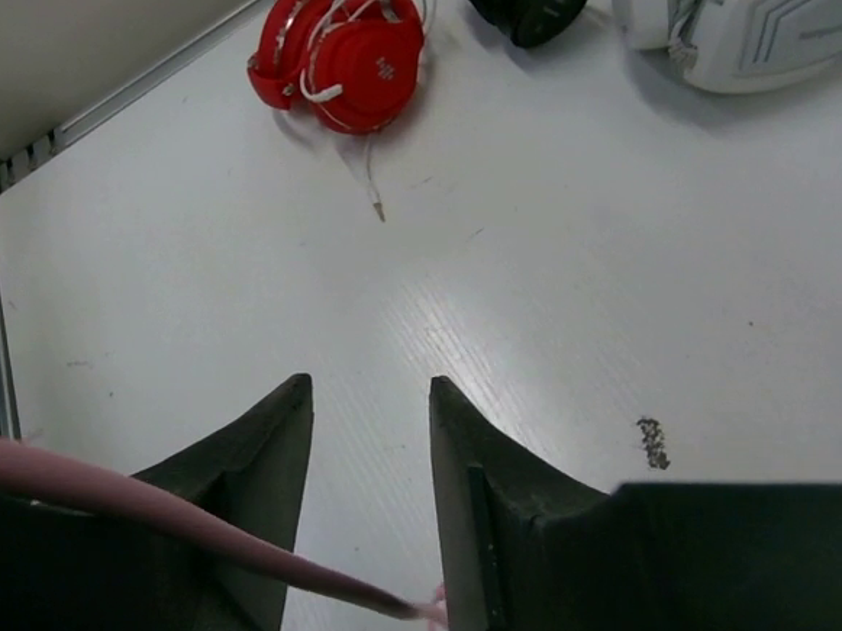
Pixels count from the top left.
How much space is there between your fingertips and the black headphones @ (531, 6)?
It's 36.3 centimeters.
